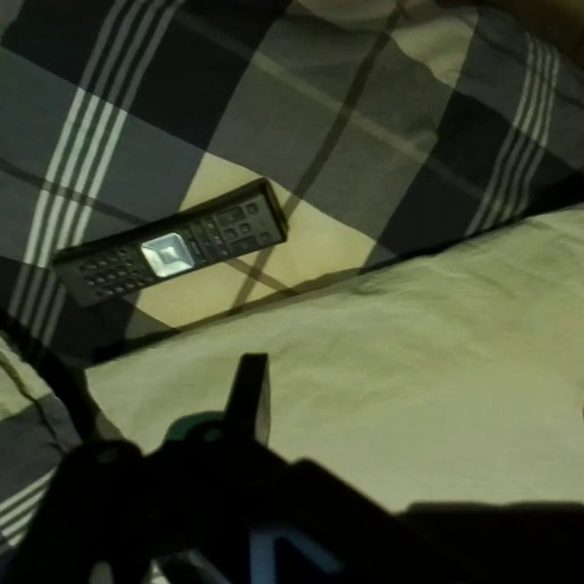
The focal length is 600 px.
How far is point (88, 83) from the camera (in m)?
0.42
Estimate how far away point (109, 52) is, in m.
0.42
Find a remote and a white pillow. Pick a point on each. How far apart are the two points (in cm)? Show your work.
Remote: pixel (171, 244), depth ~ 47.0 cm
White pillow: pixel (487, 308), depth ~ 46.9 cm
Gap in the image plane ~ 25.5 cm
Depth gap = 47.0 - 46.9 = 0.1 cm
Distance = sqrt(gap in the image plane**2 + depth gap**2) = sqrt(25.5**2 + 0.1**2) = 25.5 cm
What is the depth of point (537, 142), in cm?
51.2
